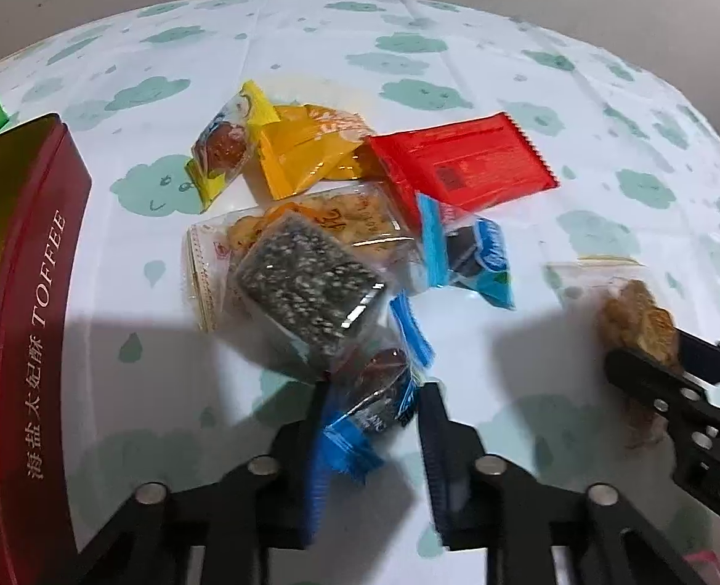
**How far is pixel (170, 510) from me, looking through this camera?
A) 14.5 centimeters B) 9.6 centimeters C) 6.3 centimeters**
C

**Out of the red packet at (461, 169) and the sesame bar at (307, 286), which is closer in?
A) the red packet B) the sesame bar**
B

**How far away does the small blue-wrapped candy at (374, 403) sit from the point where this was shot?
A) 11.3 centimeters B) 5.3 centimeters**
A

